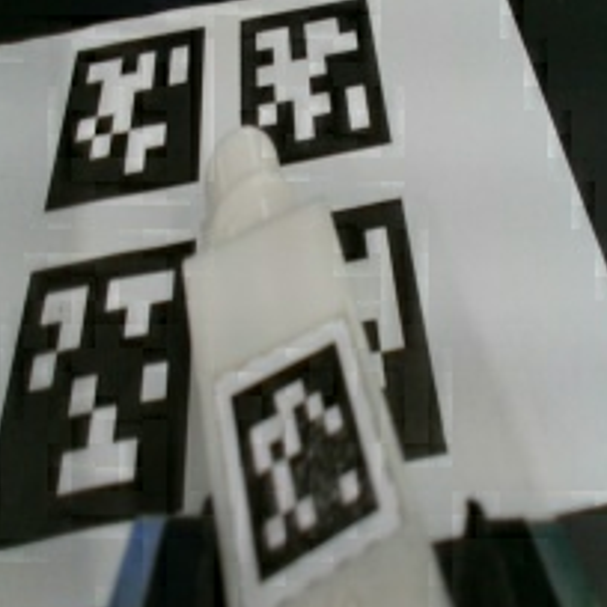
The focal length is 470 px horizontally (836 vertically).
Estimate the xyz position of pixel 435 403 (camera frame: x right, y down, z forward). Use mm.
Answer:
(32, 14, 113)

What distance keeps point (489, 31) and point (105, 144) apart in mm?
134

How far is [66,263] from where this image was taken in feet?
0.455

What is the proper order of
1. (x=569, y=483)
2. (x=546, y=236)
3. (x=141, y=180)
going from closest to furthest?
(x=569, y=483)
(x=546, y=236)
(x=141, y=180)

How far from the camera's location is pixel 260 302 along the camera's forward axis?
0.310ft

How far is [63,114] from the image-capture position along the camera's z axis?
0.165 meters

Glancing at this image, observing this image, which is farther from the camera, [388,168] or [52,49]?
[52,49]

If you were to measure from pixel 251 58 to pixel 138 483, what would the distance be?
0.096m

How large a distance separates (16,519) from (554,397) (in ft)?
0.416

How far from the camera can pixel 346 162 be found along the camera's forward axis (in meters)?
0.146

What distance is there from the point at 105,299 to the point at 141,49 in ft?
0.224

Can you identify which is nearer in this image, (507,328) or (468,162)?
(507,328)

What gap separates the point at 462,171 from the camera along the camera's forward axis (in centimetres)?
14.1

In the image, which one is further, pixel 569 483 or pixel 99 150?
pixel 99 150

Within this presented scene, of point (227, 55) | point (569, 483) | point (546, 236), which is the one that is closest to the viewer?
point (569, 483)

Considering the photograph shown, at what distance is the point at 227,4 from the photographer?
0.601 ft

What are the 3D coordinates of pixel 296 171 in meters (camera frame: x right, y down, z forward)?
(-0.002, -0.023, 0.146)

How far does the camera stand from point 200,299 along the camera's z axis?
3.80 inches

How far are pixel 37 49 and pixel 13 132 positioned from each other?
2.8cm

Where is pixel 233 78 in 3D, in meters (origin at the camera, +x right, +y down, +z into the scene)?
(-0.025, -0.045, 0.166)

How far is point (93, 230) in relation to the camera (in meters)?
0.143

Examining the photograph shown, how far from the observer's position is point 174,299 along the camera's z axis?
0.429ft

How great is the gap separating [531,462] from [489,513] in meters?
0.013
